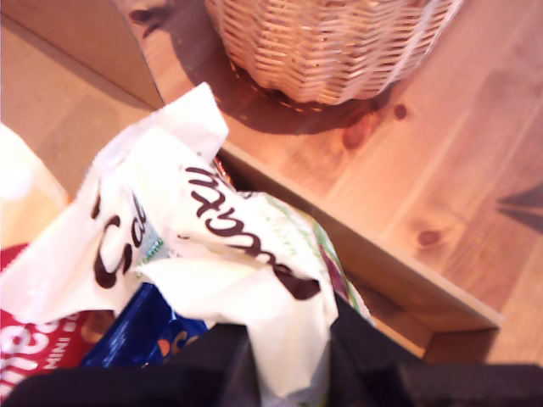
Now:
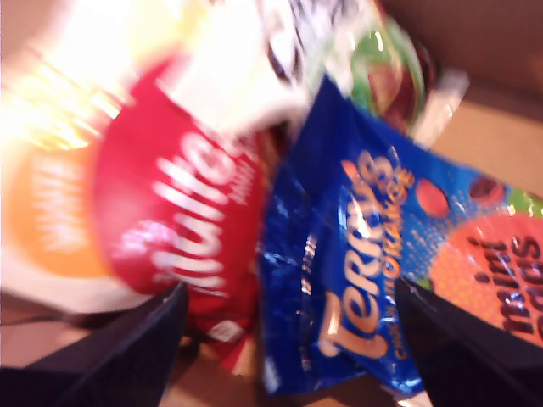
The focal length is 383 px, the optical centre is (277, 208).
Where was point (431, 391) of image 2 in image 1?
on the gripper
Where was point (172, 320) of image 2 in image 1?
on the gripper
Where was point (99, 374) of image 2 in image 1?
on the gripper
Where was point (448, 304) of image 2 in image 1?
on the gripper
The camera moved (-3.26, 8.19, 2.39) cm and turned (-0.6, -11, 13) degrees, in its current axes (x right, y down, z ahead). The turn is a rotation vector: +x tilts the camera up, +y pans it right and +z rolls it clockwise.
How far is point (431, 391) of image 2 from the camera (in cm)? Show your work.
In image 1: it moves with the camera, so can't triangulate
Depth ≈ 10.8 cm
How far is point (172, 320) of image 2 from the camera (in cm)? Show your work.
In image 1: it moves with the camera, so can't triangulate
Depth ≈ 11.7 cm
